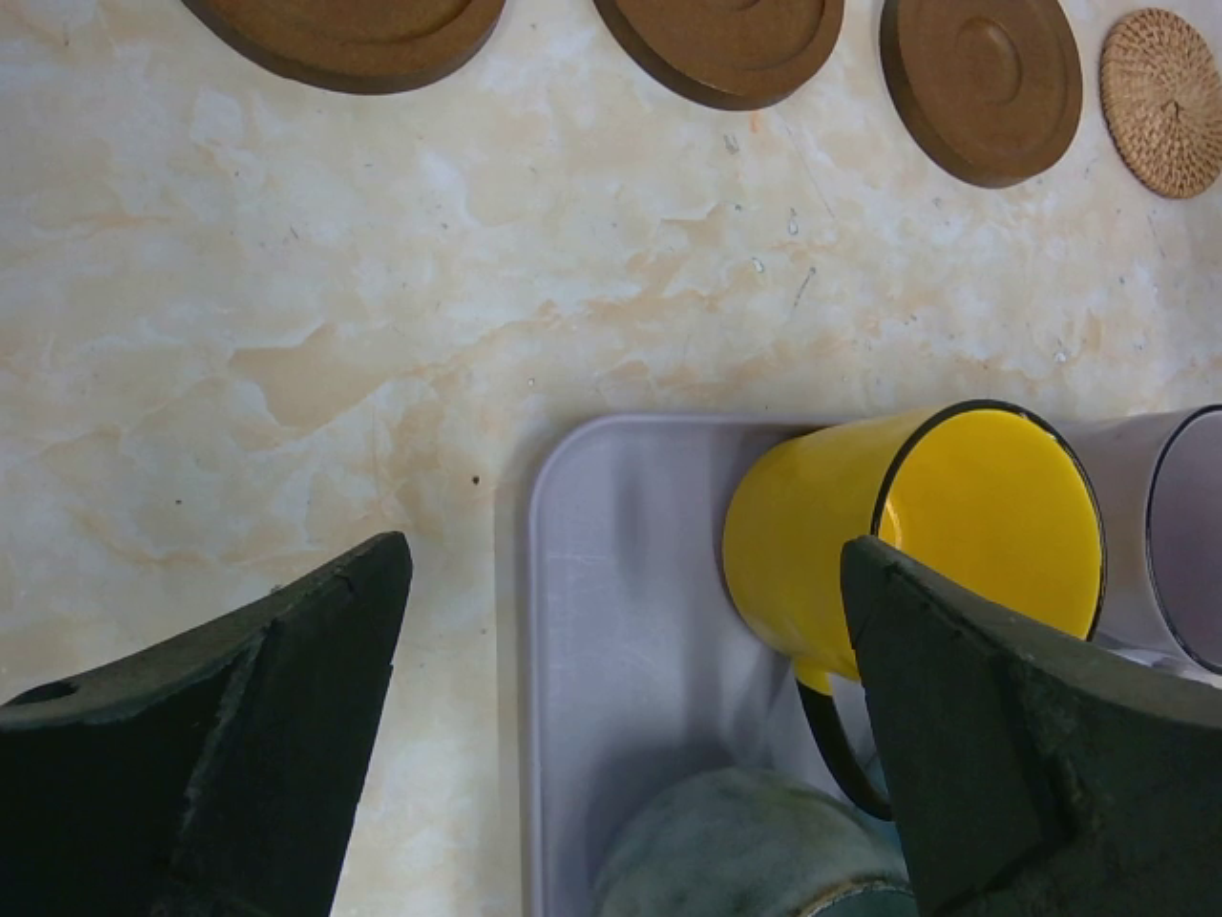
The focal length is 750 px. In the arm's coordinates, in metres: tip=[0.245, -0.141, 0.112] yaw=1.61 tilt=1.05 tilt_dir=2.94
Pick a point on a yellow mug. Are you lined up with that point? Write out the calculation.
Yellow mug: at (969, 486)
Going straight down, the gripper lands at: (513, 558)
Gap right in the image ≈ 0.143 m
Gap up in the image ≈ 0.023 m
Image right, in the arm's axes = (cos(yaw), sin(yaw)) = (cos(1.61), sin(1.61)) = (-0.039, 0.999)
Image up, in the arm's axes = (-sin(yaw), cos(yaw)) = (-0.999, -0.039)
Move = gap right × image right + gap up × image up = 0.143 × (-0.039, 0.999) + 0.023 × (-0.999, -0.039) = (-0.029, 0.142) m
Goal = tip + move = (0.245, -0.141) + (-0.029, 0.142) = (0.216, 0.001) m
Length of the move = √((-0.029)² + 0.142²) = 0.145 m
Lined up (within 0.02 m)? 0.145 ≥ 0.02, so no
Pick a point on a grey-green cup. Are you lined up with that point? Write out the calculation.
Grey-green cup: at (736, 841)
Going straight down, the gripper lands at: (513, 558)
Gap right in the image ≈ 0.047 m
Gap up in the image ≈ -0.075 m
Image right, in the arm's axes = (cos(yaw), sin(yaw)) = (cos(1.61), sin(1.61)) = (-0.039, 0.999)
Image up, in the arm's axes = (-sin(yaw), cos(yaw)) = (-0.999, -0.039)
Move = gap right × image right + gap up × image up = 0.047 × (-0.039, 0.999) + (-0.075) × (-0.999, -0.039) = (0.073, 0.050) m
Goal = tip + move = (0.245, -0.141) + (0.073, 0.050) = (0.318, -0.091) m
Length of the move = √(0.073² + 0.050²) = 0.088 m
Lined up (within 0.02 m)? 0.088 ≥ 0.02, so no
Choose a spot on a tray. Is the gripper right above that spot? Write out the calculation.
Tray: at (655, 688)
Going straight down, the gripper lands at: (513, 558)
Gap right in the image ≈ 0.050 m
Gap up in the image ≈ -0.044 m
Image right, in the arm's axes = (cos(yaw), sin(yaw)) = (cos(1.61), sin(1.61)) = (-0.039, 0.999)
Image up, in the arm's axes = (-sin(yaw), cos(yaw)) = (-0.999, -0.039)
Move = gap right × image right + gap up × image up = 0.050 × (-0.039, 0.999) + (-0.044) × (-0.999, -0.039) = (0.042, 0.052) m
Goal = tip + move = (0.245, -0.141) + (0.042, 0.052) = (0.287, -0.089) m
Length of the move = √(0.042² + 0.052²) = 0.067 m
Lined up (within 0.02 m)? 0.067 ≥ 0.02, so no
